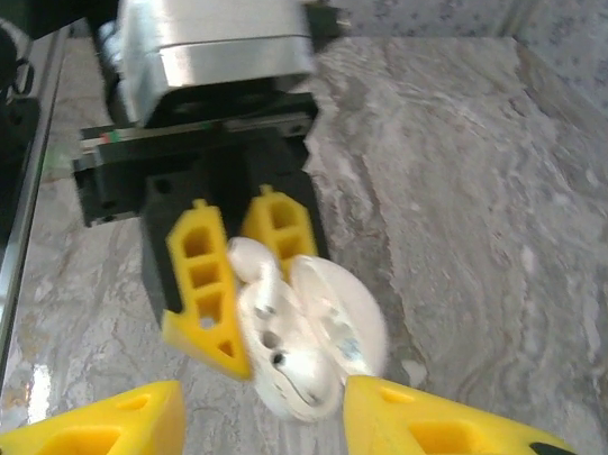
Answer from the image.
(1) Tell me whether the jaws would still fall short of the charging case at (x=323, y=325) once pushed 0.087 meters along their axis. Write 1 for yes and 0 for no.
Solution: 0
(2) In this wrist-cam shot, is the charging case at (x=323, y=325) right of the fingers? Write 1 for yes and 0 for no.
Solution: 1
